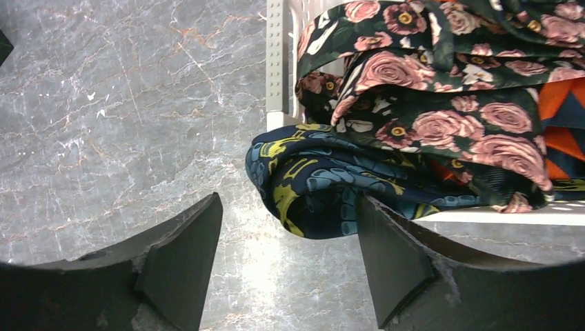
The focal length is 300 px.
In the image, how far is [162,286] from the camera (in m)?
0.084

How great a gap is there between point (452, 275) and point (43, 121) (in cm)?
44.1

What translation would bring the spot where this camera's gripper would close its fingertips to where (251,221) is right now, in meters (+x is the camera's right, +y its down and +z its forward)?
(-0.035, 0.034, 0.130)

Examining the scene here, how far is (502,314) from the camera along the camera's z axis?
0.053m

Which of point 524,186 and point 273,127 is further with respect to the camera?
point 273,127

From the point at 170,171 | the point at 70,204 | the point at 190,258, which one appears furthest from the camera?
the point at 70,204

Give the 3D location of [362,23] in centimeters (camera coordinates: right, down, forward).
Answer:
(4.0, -7.9, 16.5)

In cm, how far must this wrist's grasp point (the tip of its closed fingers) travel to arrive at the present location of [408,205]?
6.5

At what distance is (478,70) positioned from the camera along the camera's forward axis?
0.161 m

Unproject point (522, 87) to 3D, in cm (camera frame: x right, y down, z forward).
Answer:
(12.7, -4.3, 16.2)

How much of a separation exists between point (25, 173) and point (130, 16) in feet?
0.742

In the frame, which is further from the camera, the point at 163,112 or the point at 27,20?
the point at 27,20

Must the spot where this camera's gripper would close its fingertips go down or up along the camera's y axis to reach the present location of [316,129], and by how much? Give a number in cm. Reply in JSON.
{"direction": "up", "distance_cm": 3.7}

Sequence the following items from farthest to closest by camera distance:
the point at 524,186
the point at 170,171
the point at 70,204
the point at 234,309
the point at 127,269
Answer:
the point at 70,204
the point at 170,171
the point at 234,309
the point at 524,186
the point at 127,269

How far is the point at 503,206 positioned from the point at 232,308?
24.0 centimetres

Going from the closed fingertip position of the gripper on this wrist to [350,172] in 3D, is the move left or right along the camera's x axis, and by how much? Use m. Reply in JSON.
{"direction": "right", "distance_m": 0.030}

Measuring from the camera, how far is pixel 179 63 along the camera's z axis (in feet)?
0.992

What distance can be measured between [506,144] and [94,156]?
371 millimetres

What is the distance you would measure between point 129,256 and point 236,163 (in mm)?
213

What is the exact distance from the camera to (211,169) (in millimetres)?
291

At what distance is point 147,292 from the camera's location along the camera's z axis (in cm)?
7.5

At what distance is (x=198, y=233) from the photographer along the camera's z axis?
0.115 metres

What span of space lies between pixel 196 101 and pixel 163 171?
0.261 ft

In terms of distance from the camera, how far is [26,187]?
0.354 meters

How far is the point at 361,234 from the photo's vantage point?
0.142 meters

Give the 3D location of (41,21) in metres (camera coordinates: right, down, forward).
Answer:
(-0.297, -0.173, 0.352)

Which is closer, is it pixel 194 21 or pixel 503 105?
pixel 503 105
